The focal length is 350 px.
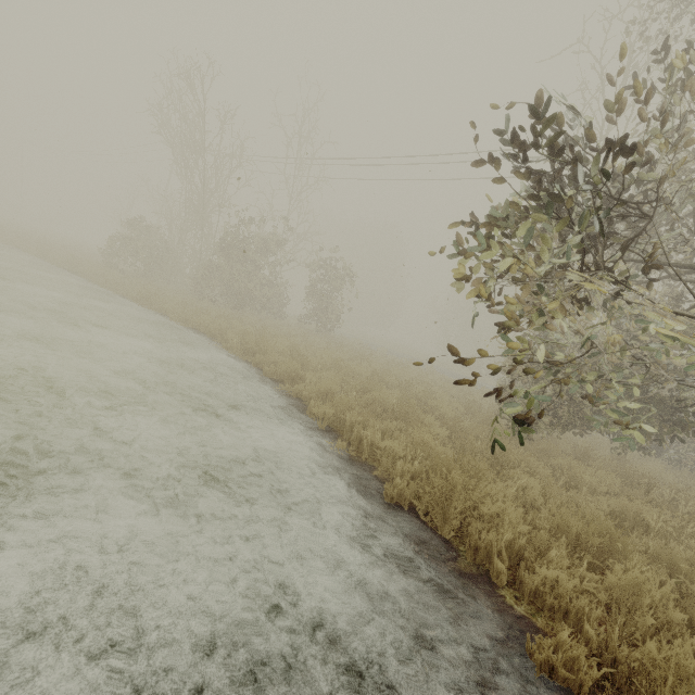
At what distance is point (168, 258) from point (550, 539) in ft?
74.8

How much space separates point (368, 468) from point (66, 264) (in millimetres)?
19462

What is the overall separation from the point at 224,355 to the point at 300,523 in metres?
7.14

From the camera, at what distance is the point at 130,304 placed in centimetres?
1352

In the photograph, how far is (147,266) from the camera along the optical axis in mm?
19125

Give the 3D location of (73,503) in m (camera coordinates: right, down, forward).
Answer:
(-2.54, 1.44, 3.22)

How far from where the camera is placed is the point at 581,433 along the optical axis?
30.4ft

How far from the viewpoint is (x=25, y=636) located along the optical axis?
2.07 m

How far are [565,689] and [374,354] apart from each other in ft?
52.9

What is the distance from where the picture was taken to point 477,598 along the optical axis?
3.31 m

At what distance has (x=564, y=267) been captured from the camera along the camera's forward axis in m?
3.98

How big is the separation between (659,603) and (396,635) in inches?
103

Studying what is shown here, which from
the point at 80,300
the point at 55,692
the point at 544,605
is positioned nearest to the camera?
the point at 55,692

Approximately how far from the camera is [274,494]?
13.6 ft

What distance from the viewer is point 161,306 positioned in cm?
1353

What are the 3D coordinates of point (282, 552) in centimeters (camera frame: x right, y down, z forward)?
(-61, 194, 329)

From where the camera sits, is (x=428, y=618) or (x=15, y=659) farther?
(x=428, y=618)

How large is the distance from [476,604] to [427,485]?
128 centimetres

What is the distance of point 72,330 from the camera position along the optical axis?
8.68m

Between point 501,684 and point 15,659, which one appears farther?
point 501,684

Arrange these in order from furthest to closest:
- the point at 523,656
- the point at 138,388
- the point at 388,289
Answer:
the point at 388,289 → the point at 138,388 → the point at 523,656

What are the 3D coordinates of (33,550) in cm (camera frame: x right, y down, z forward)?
(-239, 154, 264)

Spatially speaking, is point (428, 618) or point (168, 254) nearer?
point (428, 618)
